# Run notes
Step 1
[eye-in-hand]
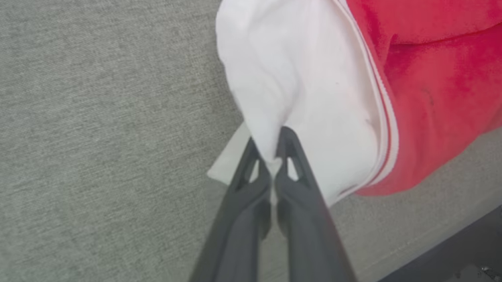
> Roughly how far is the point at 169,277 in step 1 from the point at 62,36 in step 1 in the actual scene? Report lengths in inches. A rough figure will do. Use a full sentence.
The Euclidean distance from the point at 169,277 in step 1 to the point at 62,36 in step 1 measures 5 inches.
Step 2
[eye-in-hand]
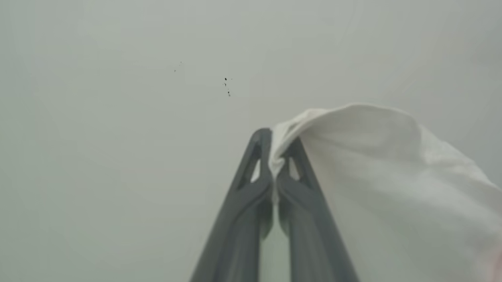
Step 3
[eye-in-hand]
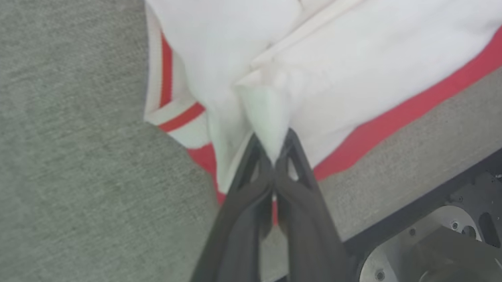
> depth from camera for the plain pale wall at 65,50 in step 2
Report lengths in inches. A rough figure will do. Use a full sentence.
The z-distance from the camera to the plain pale wall at 65,50 in step 2 is 19 inches.
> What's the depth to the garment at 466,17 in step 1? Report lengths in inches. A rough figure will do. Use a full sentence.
The garment at 466,17 in step 1 sits 7 inches from the camera.
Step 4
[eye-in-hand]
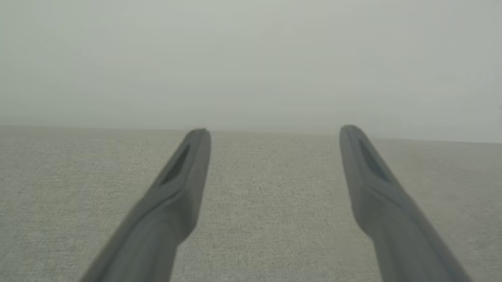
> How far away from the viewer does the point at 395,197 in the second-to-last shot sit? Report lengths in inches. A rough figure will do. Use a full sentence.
The point at 395,197 in the second-to-last shot sits 6 inches from the camera.
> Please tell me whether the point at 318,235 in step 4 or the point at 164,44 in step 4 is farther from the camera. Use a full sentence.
When the point at 318,235 in step 4 and the point at 164,44 in step 4 are compared by camera distance, the farther is the point at 164,44 in step 4.
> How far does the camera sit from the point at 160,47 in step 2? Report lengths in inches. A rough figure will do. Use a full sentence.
From where the picture was taken, the point at 160,47 in step 2 is about 19 inches away.
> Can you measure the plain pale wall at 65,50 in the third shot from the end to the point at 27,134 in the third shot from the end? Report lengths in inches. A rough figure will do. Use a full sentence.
The distance separating the plain pale wall at 65,50 in the third shot from the end and the point at 27,134 in the third shot from the end is roughly 5 inches.
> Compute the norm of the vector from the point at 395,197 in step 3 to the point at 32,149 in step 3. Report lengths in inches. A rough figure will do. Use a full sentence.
Taking depth into account, the point at 395,197 in step 3 and the point at 32,149 in step 3 are 6 inches apart.
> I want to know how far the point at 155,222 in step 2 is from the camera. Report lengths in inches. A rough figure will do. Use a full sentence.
The photo places the point at 155,222 in step 2 at a depth of 21 inches.
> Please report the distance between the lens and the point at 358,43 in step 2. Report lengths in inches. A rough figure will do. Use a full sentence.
The distance between the lens and the point at 358,43 in step 2 is 20 inches.
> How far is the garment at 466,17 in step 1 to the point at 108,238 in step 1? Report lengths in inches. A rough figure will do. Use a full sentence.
The actual distance between the garment at 466,17 in step 1 and the point at 108,238 in step 1 is close to 9 inches.
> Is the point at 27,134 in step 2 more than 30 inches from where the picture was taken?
nope
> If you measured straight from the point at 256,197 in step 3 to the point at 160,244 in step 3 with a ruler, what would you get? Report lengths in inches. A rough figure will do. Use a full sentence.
The vector from the point at 256,197 in step 3 to the point at 160,244 in step 3 has a length of 3 inches.
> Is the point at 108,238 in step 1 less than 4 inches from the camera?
nope
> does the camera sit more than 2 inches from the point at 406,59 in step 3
yep
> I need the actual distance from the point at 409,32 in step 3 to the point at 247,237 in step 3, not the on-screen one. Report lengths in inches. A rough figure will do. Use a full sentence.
The vector from the point at 409,32 in step 3 to the point at 247,237 in step 3 has a length of 4 inches.
